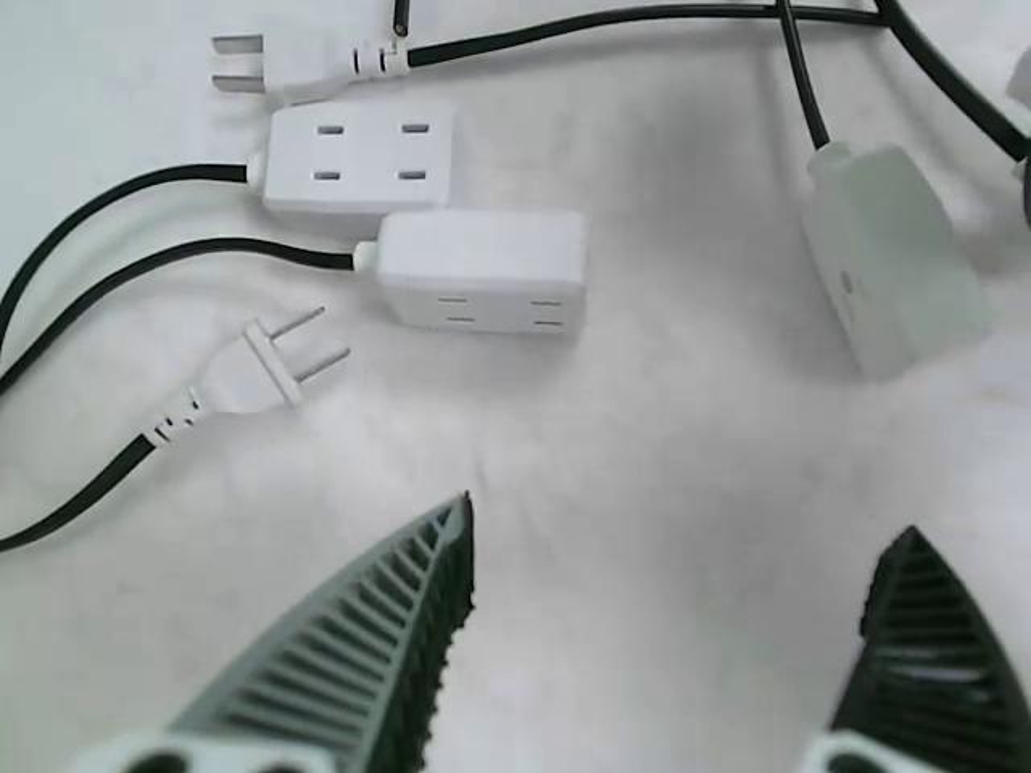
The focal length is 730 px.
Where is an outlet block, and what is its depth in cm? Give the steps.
Position in the image: (479, 268)
Opposite edges: (369, 267), (583, 274)
Span in the image = √((583 − 369)² + (274 − 267)²) = 214 px
True span ≈ 4.6 cm
Distance = focal length × true span ÷ span in the image = 730 × 4.6 ÷ 214 = 15.7 cm
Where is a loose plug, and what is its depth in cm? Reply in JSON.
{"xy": [260, 367], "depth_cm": 17.1}
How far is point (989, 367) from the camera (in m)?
0.167
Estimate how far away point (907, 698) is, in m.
0.085
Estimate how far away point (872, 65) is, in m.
0.174
